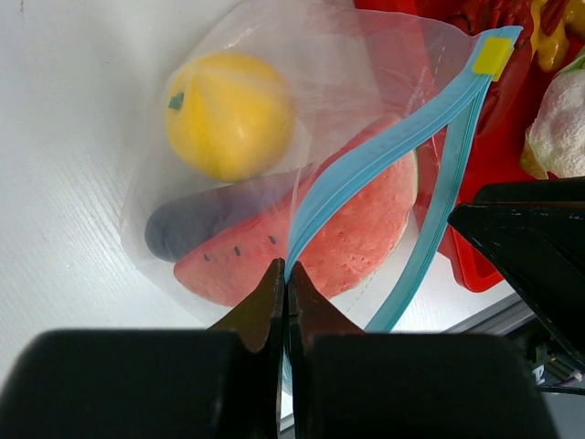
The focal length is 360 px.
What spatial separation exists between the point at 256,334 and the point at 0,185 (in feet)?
0.823

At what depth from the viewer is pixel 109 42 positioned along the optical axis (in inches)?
9.10

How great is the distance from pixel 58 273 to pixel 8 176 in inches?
2.92

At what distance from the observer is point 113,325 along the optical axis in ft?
0.926

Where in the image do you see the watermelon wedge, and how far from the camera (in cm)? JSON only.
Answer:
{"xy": [356, 238], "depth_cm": 17.6}

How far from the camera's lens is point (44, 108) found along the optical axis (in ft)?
0.753

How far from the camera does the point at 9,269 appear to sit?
9.78 inches

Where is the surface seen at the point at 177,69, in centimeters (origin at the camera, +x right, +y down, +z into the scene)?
(-8.1, -10.7, 24.6)

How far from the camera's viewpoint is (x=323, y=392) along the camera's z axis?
33 mm

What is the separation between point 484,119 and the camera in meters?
0.309

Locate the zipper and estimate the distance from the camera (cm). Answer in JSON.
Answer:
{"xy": [366, 165], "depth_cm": 12.9}

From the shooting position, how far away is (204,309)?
0.992 ft

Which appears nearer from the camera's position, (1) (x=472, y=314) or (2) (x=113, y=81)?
(2) (x=113, y=81)

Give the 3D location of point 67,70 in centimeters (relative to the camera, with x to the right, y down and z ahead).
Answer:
(-14.7, -9.8, 22.8)

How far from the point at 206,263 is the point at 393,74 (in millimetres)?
207

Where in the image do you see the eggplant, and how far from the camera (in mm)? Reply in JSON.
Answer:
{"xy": [202, 224], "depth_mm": 280}

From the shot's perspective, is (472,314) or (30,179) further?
(472,314)

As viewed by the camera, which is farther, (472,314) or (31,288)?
(472,314)

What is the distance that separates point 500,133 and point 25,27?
38.2 cm

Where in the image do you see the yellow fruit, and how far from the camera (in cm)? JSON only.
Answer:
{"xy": [229, 113], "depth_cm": 21.4}

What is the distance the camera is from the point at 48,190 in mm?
243
